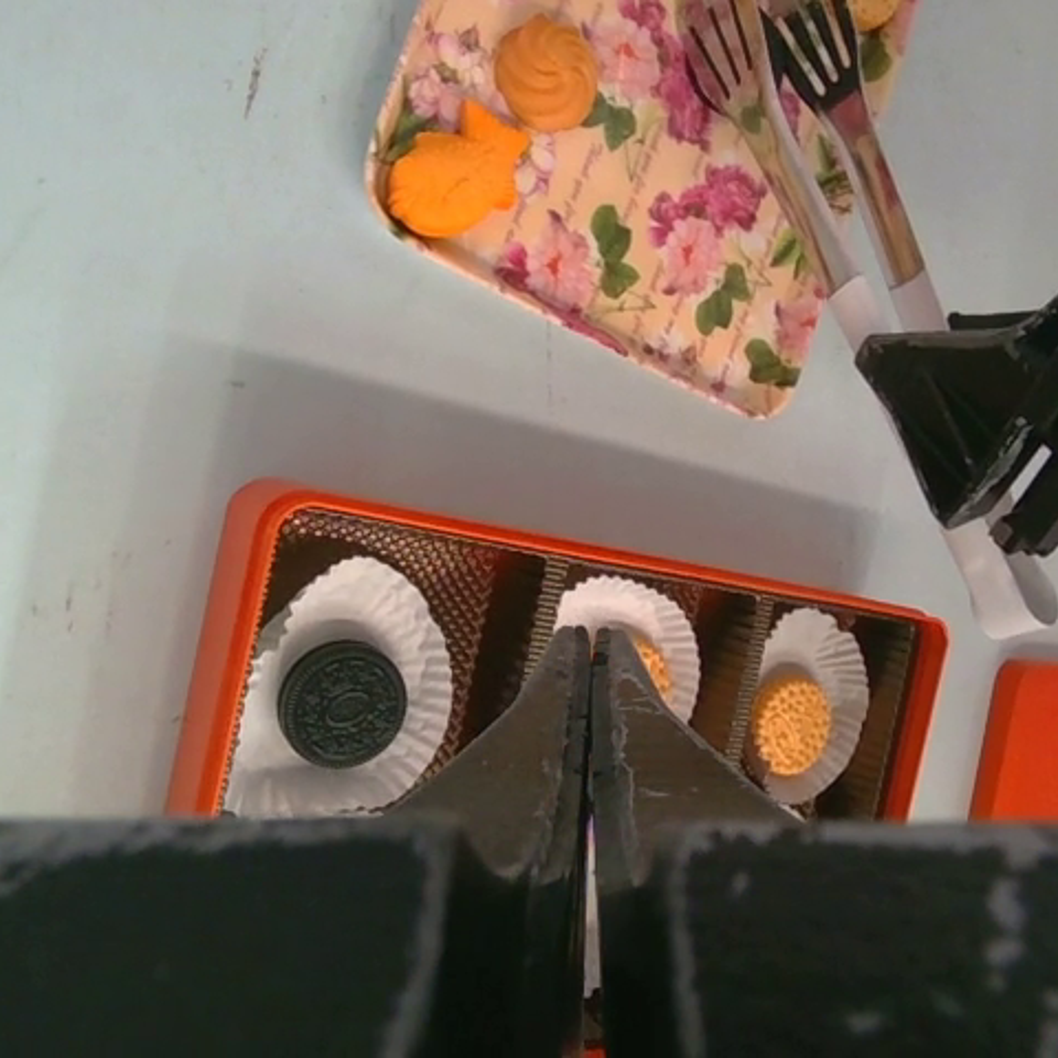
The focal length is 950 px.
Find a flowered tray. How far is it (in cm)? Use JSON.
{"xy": [646, 243], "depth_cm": 39.9}
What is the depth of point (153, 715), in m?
0.323
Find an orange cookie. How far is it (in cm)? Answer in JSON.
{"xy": [541, 56], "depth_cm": 35.4}
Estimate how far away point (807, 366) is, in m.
0.459
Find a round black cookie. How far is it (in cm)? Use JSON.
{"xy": [340, 693], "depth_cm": 34.0}
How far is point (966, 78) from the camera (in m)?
0.492
